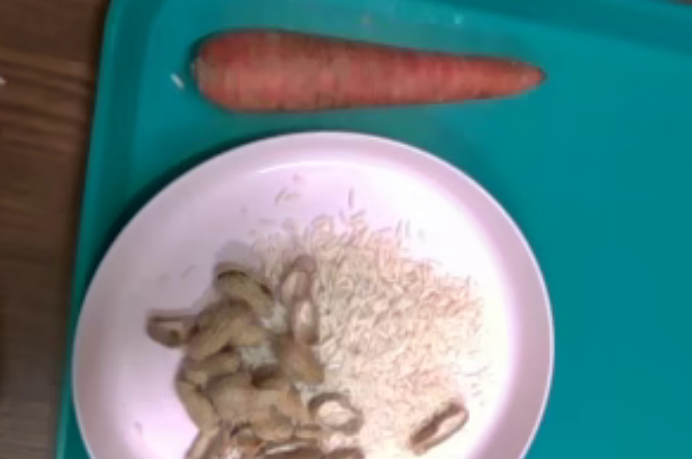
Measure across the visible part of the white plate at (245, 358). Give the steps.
Real size ≈ 18.6 cm
Edges: (74, 358), (550, 358)
Size in pixels = 550 - 74 = 476 px
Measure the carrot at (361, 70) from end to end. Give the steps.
Real size ≈ 12.8 cm
Edges: (193, 70), (541, 70)
Size in pixels = 541 - 193 = 348 px
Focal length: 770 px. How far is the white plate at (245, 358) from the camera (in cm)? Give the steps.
Depth = focal length · real size / size in pixels = 770 · 18.6 / 476 = 30.1 cm
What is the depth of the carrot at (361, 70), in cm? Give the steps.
Depth = focal length · real size / size in pixels = 770 · 12.8 / 348 = 28.3 cm
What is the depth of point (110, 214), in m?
0.283
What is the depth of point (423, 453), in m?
0.325
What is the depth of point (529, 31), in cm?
29.6
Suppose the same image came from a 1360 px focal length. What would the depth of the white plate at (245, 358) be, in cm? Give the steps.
Depth = focal length · real size / size in pixels = 1360 · 18.6 / 476 = 53.1 cm
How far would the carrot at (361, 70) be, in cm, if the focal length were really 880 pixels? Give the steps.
Depth = focal length · real size / size in pixels = 880 · 12.8 / 348 = 32.4 cm
